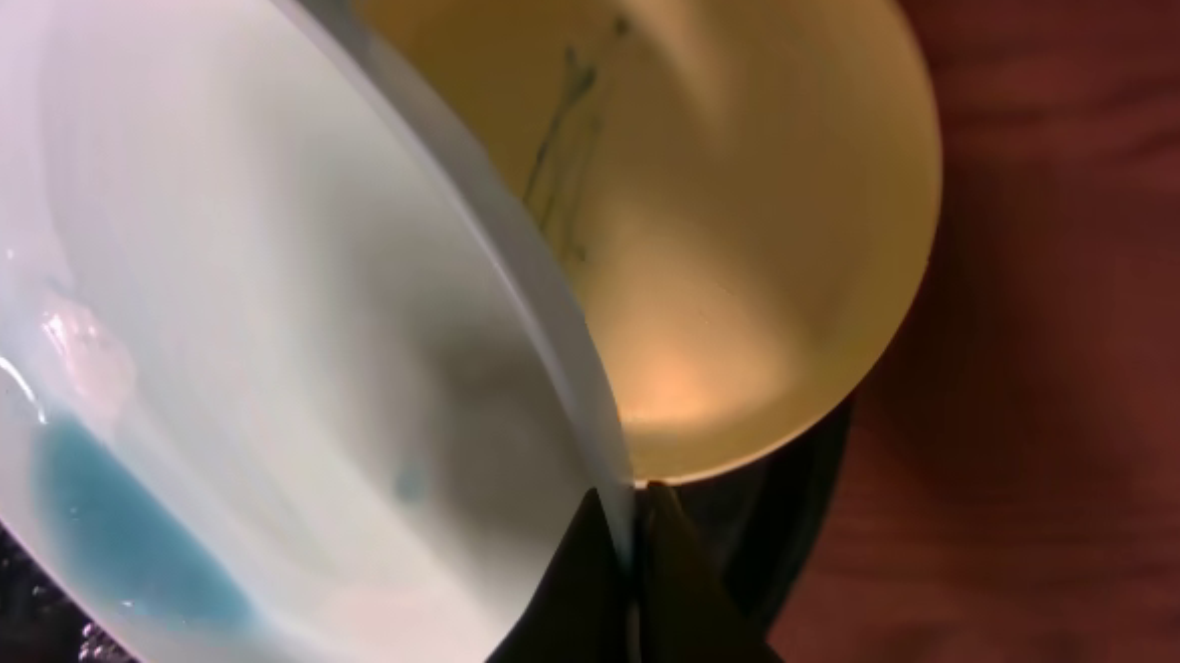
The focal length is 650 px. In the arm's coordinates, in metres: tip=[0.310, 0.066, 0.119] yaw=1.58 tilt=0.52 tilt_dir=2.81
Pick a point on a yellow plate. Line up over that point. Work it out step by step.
Yellow plate: pixel (758, 201)
Going straight down, the gripper lands at: (541, 424)
Error right in the picture ~ 0.066 m
Error up in the picture ~ 0.072 m
Picture right, in the arm's axes = (cos(yaw), sin(yaw)) = (cos(1.58), sin(1.58)) = (-0.009, 1.000)
Picture up, in the arm's axes = (-sin(yaw), cos(yaw)) = (-1.000, -0.009)
Move = error right * picture right + error up * picture up = 0.066 * (-0.009, 1.000) + 0.072 * (-1.000, -0.009) = (-0.073, 0.065) m
Goal = tip + move = (0.310, 0.066) + (-0.073, 0.065) = (0.237, 0.131) m
Distance to move = sqrt((-0.073)**2 + 0.065**2) = 0.098 m
Lined up to begin with (within 0.02 m)? 0.098 >= 0.02, so no
